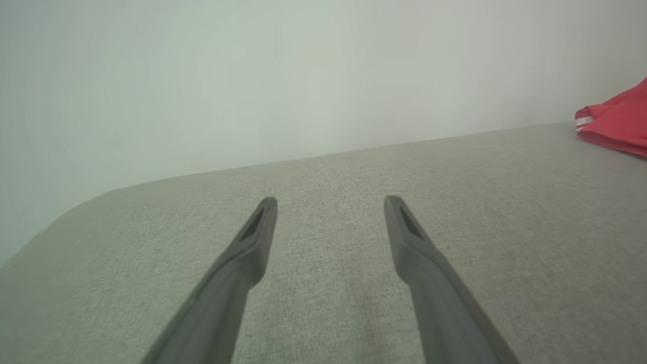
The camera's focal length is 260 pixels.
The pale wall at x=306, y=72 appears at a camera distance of 47 cm.
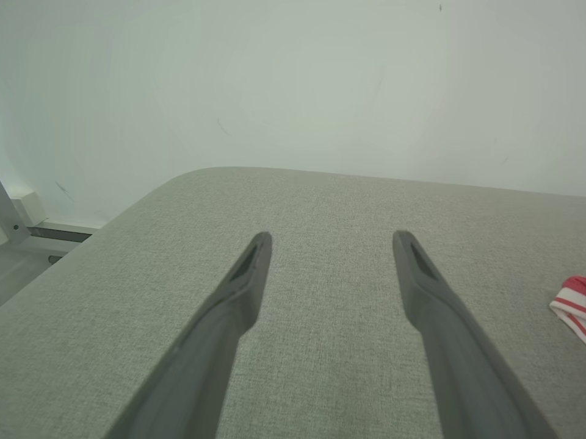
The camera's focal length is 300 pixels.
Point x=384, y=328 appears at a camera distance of 21 cm.
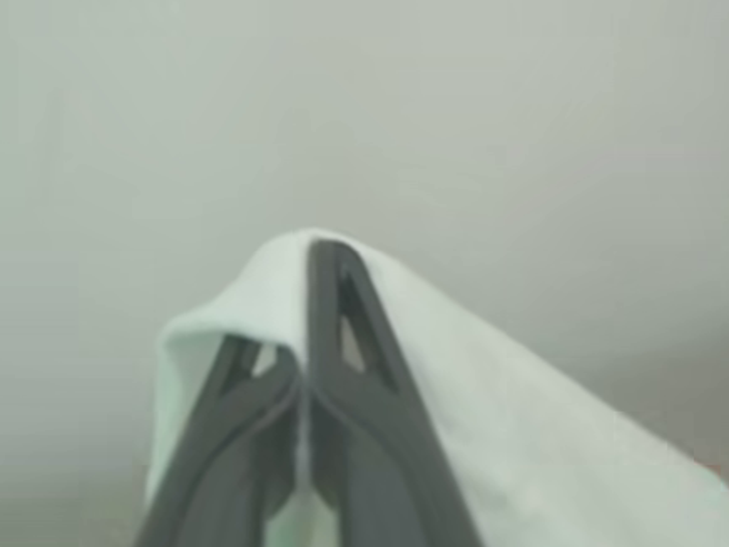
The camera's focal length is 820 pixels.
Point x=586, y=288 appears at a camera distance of 66 cm.
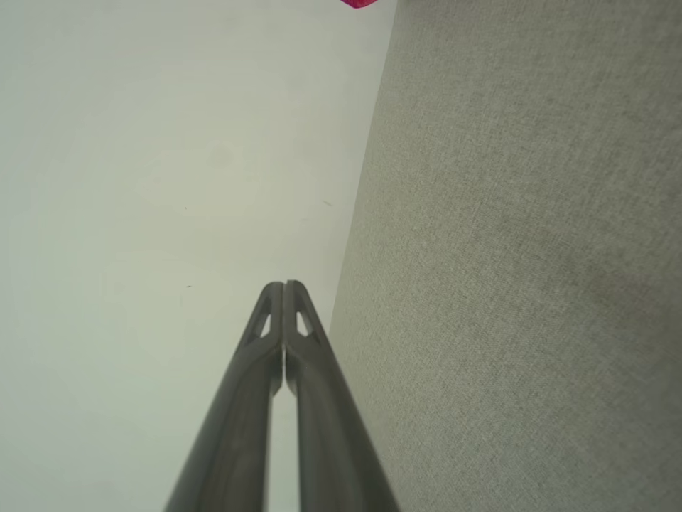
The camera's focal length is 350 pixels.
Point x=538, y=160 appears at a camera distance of 17 cm.
